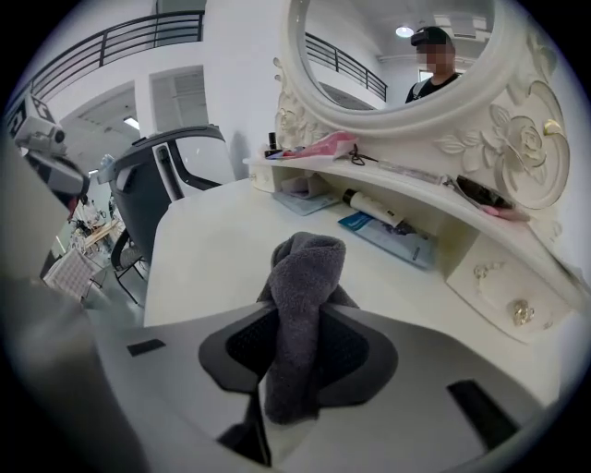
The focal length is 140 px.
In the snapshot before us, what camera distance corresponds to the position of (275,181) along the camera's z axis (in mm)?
345

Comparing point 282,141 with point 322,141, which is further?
point 282,141

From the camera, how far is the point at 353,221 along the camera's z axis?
22.3 cm

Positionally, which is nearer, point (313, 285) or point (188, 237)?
point (313, 285)

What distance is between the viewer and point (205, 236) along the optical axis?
0.223 m

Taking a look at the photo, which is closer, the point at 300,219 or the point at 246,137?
the point at 300,219

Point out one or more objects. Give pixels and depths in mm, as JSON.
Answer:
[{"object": "grey terry cloth", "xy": [300, 306], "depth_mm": 82}]

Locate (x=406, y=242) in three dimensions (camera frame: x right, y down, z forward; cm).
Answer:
(15.3, 0.9, 17.1)

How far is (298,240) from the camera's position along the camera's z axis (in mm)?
113

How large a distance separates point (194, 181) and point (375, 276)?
0.779 m

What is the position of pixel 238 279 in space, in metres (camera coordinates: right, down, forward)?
(-0.070, 0.050, 0.149)

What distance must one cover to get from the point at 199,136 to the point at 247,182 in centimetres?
36.7

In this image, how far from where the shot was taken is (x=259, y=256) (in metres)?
0.178

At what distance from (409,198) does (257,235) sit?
0.872 ft

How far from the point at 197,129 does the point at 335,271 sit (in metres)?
0.835

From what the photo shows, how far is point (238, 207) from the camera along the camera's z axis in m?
0.314

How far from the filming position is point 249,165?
1.292 feet

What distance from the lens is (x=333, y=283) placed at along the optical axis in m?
0.095
